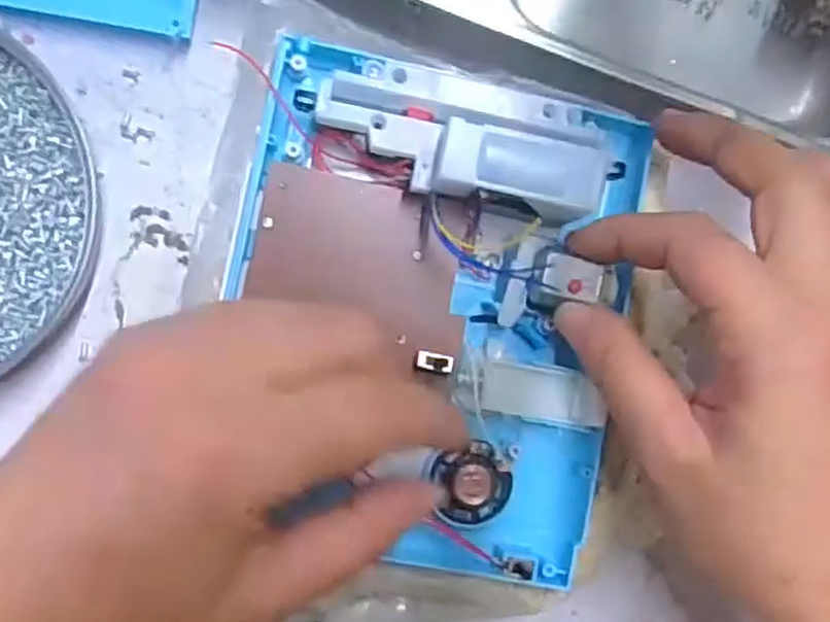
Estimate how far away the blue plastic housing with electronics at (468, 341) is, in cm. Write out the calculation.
Opposite edges: (489, 84), (390, 573)
Real size ≈ 16.3 cm
Size in the image = √((489 − 390)² + (573 − 84)²) = 499 px
Focal length ≈ 760 px
Depth = focal length × real size ÷ size in the image = 760 × 16.3 ÷ 499 = 24.8 cm
